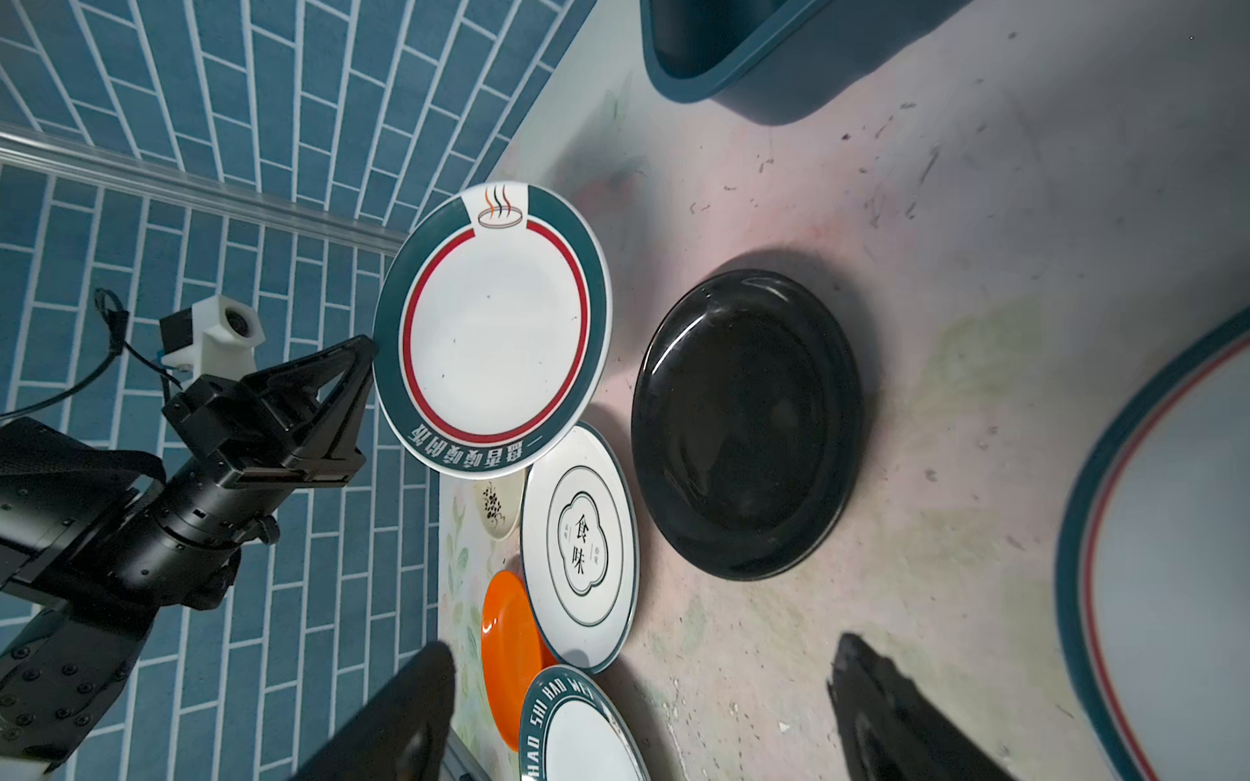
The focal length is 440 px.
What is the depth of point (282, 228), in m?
0.69
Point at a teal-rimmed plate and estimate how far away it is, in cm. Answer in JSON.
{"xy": [492, 323], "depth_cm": 30.4}
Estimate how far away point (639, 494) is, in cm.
31.8
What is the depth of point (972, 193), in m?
0.17
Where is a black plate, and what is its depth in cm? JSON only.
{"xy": [749, 397], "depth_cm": 23.5}
